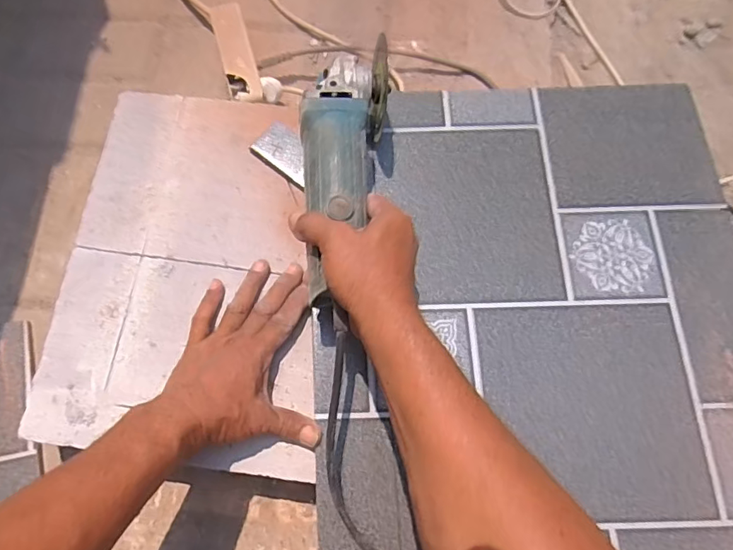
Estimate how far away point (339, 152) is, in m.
0.44
